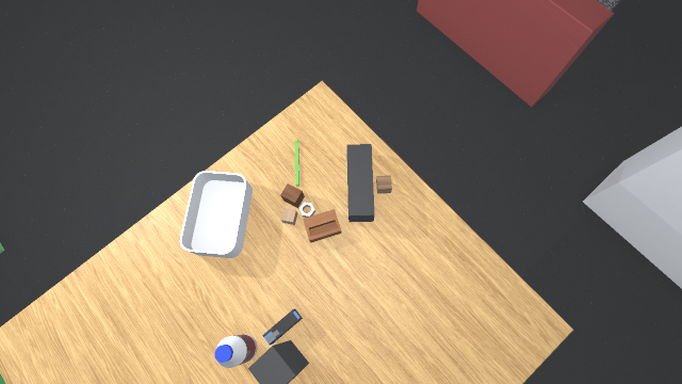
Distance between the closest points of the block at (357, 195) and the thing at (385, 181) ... 1cm
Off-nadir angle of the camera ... 18 deg
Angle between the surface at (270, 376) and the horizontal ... 0 deg
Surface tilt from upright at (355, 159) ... 90 deg
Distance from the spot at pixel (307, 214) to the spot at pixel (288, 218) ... 5cm
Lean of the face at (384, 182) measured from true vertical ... 89 deg
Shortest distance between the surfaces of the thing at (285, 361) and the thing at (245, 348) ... 4cm
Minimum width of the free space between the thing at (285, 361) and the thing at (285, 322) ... 2cm
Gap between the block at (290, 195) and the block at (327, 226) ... 4cm
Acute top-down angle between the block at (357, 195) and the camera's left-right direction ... 89 deg
